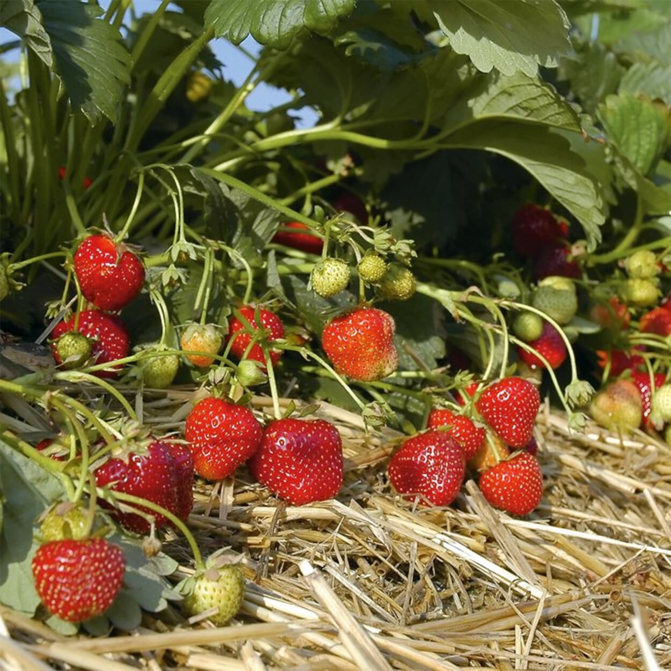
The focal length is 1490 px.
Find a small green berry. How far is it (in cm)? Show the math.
Position in the image: (329, 277)
Edges: (315, 290), (346, 263)
Span in pixels = √((346 - 315)² + (290 - 263)²) = 41 px
Physical span ≈ 1.8 cm
Distance = focal length × physical span / span in pixels = 1490 × 1.8 / 41 = 65.4 cm
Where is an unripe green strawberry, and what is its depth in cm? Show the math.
Position in the image: (217, 593)
Edges: (189, 614), (242, 574)
Span in pixels = √((242 - 189)² + (614 - 574)²) = 66 px
Physical span ≈ 2.4 cm
Distance = focal length × physical span / span in pixels = 1490 × 2.4 / 66 = 54.2 cm
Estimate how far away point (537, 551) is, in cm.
65.9
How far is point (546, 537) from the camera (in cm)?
67.7
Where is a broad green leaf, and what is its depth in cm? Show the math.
Position in the image: (542, 164)
Edges: (475, 122), (603, 214)
Span in pixels = √((603 - 475)² + (214 - 122)²) = 158 px
Physical span ≈ 8.0 cm
Distance = focal length × physical span / span in pixels = 1490 × 8.0 / 158 = 75.4 cm
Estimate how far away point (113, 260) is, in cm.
63.7
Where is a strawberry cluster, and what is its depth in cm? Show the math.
Position in the image: (476, 449)
Edges: (392, 483), (532, 428)
Span in pixels = √((532 - 392)² + (483 - 428)²) = 150 px
Physical span ≈ 6.8 cm
Distance = focal length × physical span / span in pixels = 1490 × 6.8 / 150 = 67.5 cm
